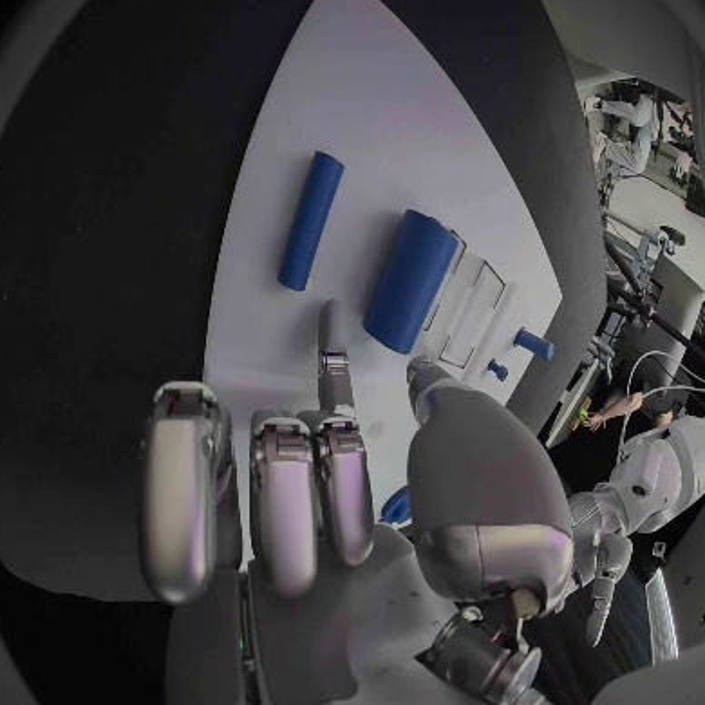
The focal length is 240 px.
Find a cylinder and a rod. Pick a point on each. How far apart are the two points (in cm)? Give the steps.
Cylinder: pixel (411, 279), depth: about 11.9 cm
Rod: pixel (310, 219), depth: about 9.2 cm
Offset across the image: about 4.8 cm
Depth offset = 11.9 - 9.2 = 2.7 cm
Straight-line distance = sqrt(offset across the image^2 + depth offset^2) = sqrt(4.8^2 + 2.7^2) = 5.5 cm
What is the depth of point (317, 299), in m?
0.126
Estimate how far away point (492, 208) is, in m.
0.153
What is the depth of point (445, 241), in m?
0.113
